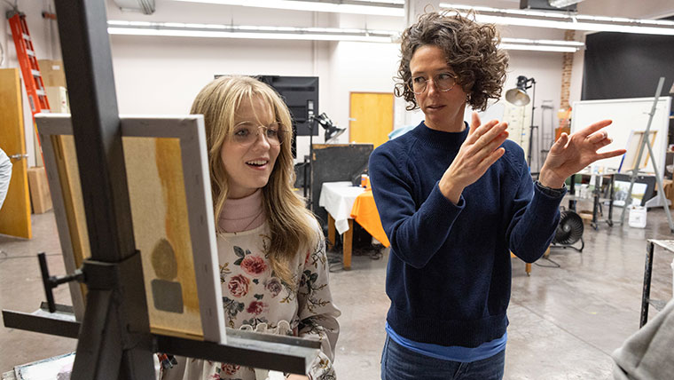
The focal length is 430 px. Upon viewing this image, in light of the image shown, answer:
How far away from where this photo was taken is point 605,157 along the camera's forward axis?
0.92 m

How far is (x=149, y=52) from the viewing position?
368 inches

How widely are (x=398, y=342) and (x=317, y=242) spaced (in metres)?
0.33

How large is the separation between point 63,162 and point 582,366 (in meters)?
3.06

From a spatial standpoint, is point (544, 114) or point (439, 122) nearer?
point (439, 122)

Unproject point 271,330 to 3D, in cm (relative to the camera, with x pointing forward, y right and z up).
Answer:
(100, -15, -33)

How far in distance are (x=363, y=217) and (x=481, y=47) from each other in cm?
304

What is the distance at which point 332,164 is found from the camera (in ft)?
15.8

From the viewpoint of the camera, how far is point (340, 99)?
30.9 feet

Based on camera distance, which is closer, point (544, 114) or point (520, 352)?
point (520, 352)

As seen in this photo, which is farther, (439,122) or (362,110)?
(362,110)

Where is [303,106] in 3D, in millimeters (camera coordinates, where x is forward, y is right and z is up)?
(4070, -318, 794)

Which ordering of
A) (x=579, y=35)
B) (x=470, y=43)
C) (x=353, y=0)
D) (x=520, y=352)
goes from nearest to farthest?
1. (x=470, y=43)
2. (x=520, y=352)
3. (x=353, y=0)
4. (x=579, y=35)

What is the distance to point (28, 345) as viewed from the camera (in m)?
2.79

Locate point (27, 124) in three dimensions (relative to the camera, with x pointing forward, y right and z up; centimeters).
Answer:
(754, -548, 116)

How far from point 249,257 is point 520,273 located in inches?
155

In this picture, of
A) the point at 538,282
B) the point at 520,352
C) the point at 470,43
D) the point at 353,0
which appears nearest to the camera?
the point at 470,43

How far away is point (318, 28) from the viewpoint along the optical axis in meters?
8.23

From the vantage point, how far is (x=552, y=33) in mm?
10953

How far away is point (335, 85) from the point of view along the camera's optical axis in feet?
31.1

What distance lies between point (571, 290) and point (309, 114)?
9.55ft

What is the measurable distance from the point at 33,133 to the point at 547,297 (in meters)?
8.52

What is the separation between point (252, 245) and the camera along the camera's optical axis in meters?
1.04
